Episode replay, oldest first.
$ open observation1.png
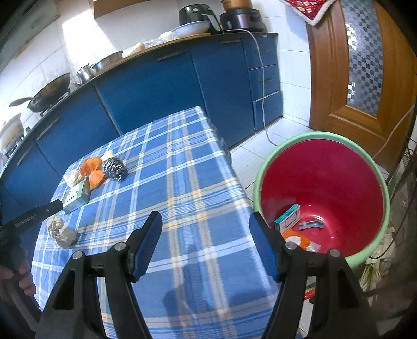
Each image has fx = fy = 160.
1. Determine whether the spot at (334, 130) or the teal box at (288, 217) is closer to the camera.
the teal box at (288, 217)
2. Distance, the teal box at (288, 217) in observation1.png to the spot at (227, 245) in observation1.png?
28.5 centimetres
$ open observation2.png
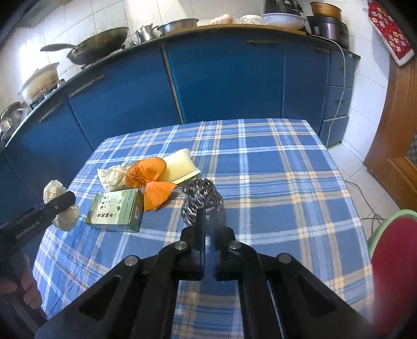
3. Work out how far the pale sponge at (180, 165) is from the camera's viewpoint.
22.9 centimetres
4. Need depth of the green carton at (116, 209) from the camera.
18.4 centimetres
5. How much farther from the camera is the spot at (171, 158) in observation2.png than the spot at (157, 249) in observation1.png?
7.0 centimetres
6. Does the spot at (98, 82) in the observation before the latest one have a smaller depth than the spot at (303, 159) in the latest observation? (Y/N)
N
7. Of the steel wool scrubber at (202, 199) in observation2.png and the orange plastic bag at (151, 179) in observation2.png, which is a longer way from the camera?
the orange plastic bag
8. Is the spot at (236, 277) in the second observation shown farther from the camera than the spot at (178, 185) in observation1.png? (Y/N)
N
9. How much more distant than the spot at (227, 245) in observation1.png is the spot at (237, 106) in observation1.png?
81.7 centimetres
